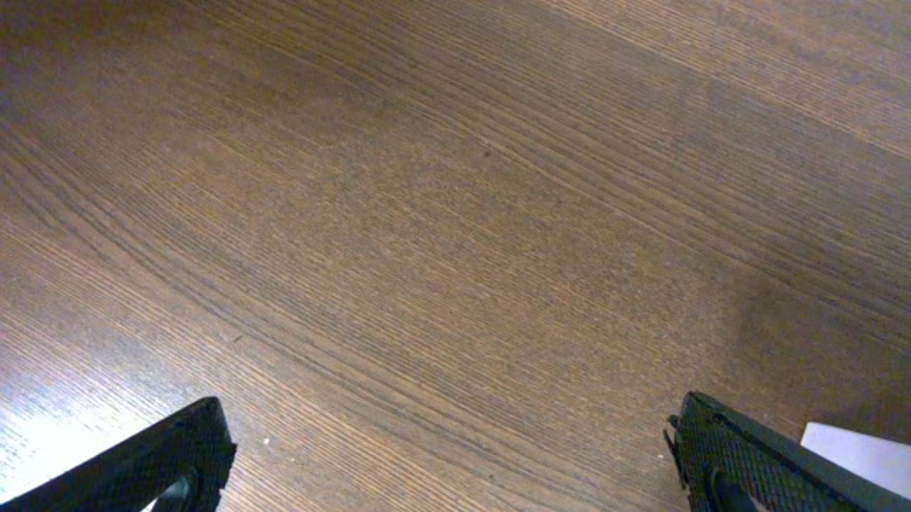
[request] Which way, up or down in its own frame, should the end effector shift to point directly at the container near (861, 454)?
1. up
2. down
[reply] 2
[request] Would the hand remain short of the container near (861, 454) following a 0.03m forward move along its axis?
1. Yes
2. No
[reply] 1
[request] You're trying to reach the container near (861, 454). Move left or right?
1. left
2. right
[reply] 2
